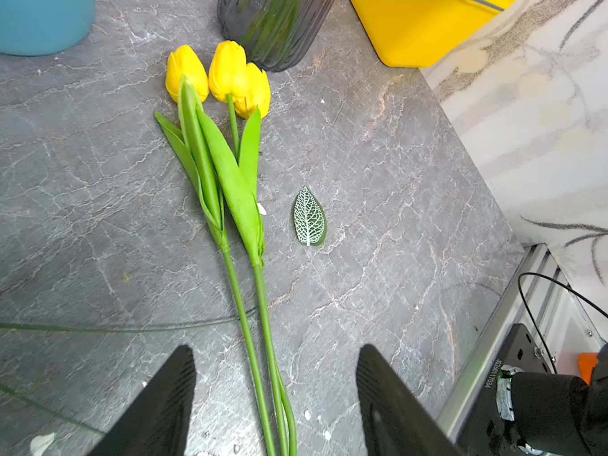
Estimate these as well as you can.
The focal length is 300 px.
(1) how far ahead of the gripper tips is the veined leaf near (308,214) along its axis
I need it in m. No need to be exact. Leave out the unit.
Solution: 0.18
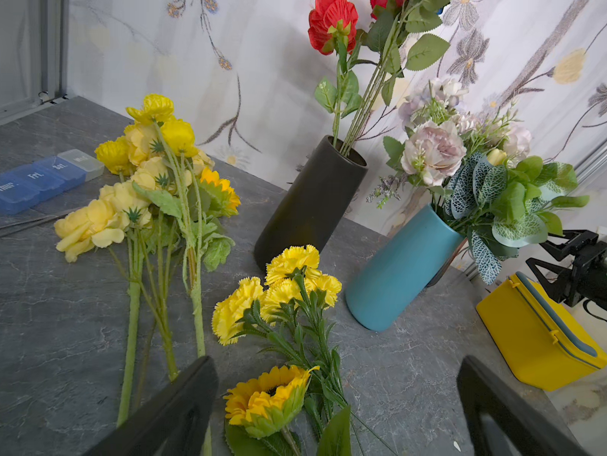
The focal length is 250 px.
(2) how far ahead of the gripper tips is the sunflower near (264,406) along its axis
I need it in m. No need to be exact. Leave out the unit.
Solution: 0.07
